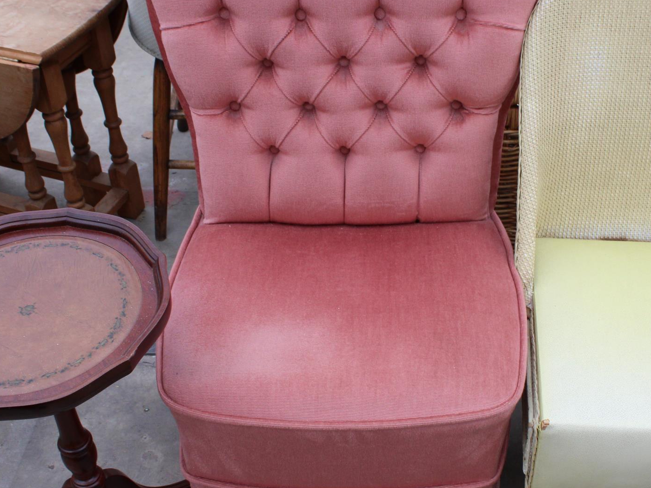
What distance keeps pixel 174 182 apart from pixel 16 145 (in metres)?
0.60

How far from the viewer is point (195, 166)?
219cm

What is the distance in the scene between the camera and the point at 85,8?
226cm

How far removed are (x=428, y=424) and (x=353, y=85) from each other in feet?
2.24

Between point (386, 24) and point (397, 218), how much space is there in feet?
1.31

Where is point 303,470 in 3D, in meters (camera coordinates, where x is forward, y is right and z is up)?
(1.51, -0.04, -0.40)

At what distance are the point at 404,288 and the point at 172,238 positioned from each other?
117cm

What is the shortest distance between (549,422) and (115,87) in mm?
1687

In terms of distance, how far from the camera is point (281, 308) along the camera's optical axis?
1576 millimetres

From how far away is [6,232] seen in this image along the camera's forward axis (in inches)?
60.7

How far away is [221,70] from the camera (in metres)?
1.69

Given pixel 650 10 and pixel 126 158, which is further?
pixel 126 158

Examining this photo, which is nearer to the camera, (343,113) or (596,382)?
(596,382)

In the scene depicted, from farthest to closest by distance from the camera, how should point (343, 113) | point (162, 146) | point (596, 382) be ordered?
point (162, 146) → point (343, 113) → point (596, 382)

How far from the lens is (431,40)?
1.63 meters

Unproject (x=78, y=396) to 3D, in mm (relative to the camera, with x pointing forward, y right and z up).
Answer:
(1244, -346, -215)

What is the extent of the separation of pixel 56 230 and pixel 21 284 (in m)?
0.15

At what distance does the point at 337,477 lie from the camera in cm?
151

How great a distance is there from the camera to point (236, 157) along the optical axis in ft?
5.79

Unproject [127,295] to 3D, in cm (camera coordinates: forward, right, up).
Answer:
(141, -31, -8)

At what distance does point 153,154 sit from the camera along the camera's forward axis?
2.68m

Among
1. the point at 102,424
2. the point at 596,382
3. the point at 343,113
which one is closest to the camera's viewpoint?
the point at 596,382
